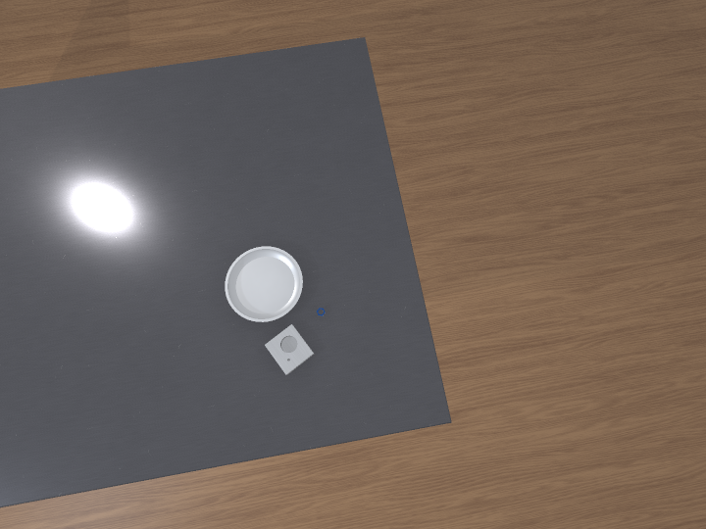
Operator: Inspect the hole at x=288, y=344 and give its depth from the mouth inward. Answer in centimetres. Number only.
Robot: 0.9
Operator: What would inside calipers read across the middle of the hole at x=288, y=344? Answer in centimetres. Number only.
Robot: 2.8
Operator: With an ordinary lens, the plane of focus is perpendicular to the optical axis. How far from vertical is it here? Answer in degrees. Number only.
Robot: 74
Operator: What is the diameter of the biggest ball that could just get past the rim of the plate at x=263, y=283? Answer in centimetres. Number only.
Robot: 12.3
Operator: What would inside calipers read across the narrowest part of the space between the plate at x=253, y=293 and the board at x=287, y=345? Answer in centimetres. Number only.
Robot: 1.9
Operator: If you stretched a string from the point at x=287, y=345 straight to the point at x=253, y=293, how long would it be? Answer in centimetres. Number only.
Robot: 10.8
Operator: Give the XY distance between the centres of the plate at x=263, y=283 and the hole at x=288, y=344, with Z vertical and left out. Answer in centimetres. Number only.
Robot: 11.2
